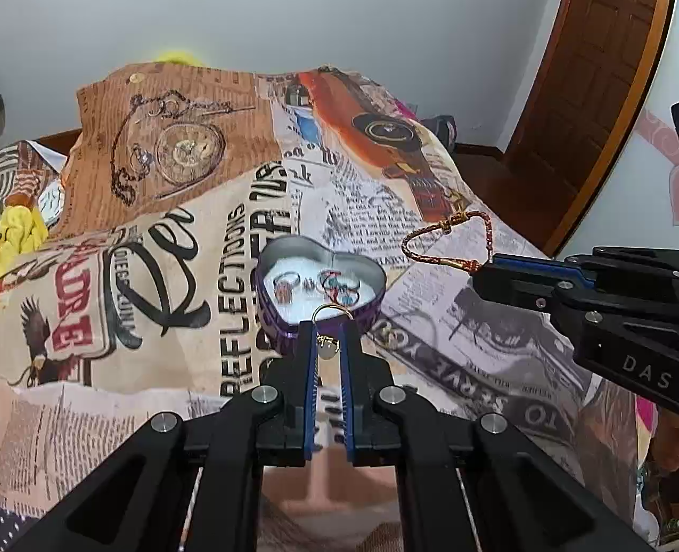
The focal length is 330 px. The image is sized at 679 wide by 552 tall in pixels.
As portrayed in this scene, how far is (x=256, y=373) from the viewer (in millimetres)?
208

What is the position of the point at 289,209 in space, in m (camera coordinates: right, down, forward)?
(-0.051, -0.068, 0.326)

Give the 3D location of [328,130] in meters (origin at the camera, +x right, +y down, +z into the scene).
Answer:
(-0.021, -0.290, 0.610)

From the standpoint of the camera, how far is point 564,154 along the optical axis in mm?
1515

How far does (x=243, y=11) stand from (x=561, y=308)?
1.432 metres

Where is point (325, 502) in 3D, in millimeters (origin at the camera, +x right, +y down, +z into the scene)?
(-6, 118, 141)

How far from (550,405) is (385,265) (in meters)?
0.193

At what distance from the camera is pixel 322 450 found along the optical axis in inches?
6.59

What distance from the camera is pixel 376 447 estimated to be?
0.068m

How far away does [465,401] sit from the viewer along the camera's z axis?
0.207 meters

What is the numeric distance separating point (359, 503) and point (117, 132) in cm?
60.7

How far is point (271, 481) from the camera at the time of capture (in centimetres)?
14.6

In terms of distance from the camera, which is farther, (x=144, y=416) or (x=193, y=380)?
(x=193, y=380)

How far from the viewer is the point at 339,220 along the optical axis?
0.340 meters

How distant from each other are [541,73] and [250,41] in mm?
1733

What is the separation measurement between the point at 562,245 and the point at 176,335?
1.404 meters

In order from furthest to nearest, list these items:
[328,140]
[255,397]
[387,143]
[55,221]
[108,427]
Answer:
1. [387,143]
2. [328,140]
3. [55,221]
4. [108,427]
5. [255,397]

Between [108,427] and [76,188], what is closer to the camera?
[108,427]

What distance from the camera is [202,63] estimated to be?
1.058 m

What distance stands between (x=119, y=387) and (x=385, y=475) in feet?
0.581

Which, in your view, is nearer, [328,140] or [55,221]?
[55,221]

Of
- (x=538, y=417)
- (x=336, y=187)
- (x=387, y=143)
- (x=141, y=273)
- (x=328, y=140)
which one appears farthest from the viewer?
(x=387, y=143)

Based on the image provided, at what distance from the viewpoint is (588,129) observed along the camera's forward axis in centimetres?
131.1
